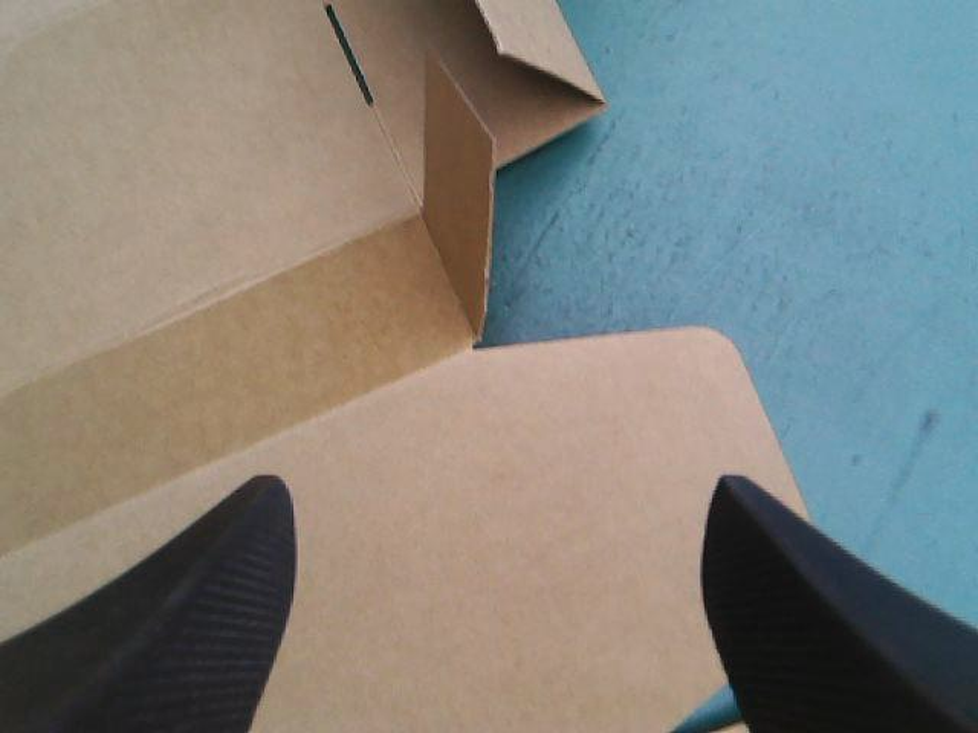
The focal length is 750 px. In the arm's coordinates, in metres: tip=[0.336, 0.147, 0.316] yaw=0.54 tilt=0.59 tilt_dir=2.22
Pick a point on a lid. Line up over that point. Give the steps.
Lid: at (505, 458)
Spot straight below the gripper: (521, 513)
Offset right in the picture ≈ -0.008 m
Offset up in the picture ≈ 0.025 m
Picture right, in the arm's axes = (cos(yaw), sin(yaw)) = (cos(0.54), sin(0.54)) = (0.858, 0.514)
Picture up, in the arm's axes = (-sin(yaw), cos(yaw)) = (-0.514, 0.858)
Move = offset right × picture right + offset up × picture up = -0.008 × (0.858, 0.514) + 0.025 × (-0.514, 0.858) = (-0.020, 0.017) m
Goal = tip + move = (0.336, 0.147) + (-0.020, 0.017) = (0.316, 0.164) m
Length of the move = √((-0.020)² + 0.017²) = 0.026 m
Lined up before the move (within 0.02 m)? 0.026 ≥ 0.02, so no
